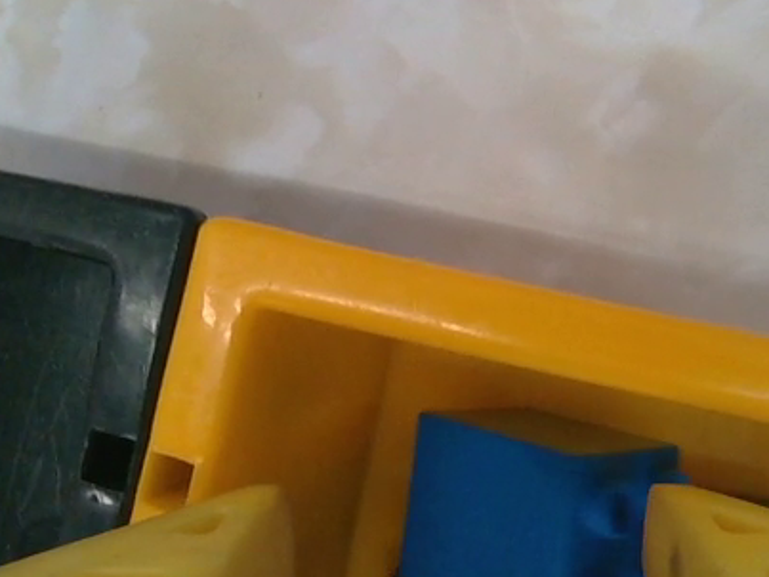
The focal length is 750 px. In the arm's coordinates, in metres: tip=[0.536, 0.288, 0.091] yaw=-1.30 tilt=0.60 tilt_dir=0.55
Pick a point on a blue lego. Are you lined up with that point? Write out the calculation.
Blue lego: at (525, 522)
Spot straight below the gripper: (503, 473)
Gap right in the picture ≈ 0.004 m
Gap up in the picture ≈ -0.008 m
Picture right, in the arm's axes = (cos(yaw), sin(yaw)) = (cos(-1.30), sin(-1.30)) = (0.267, -0.964)
Picture up, in the arm's axes = (-sin(yaw), cos(yaw)) = (0.964, 0.267)
Move = gap right × picture right + gap up × picture up = 0.004 × (0.267, -0.964) + (-0.008) × (0.964, 0.267) = (-0.007, -0.006) m
Goal = tip + move = (0.536, 0.288) + (-0.007, -0.006) = (0.529, 0.282) m
Distance to move = √((-0.007)² + (-0.006)²) = 0.009 m
Lined up (within 0.02 m)? 0.009 < 0.02, so yes
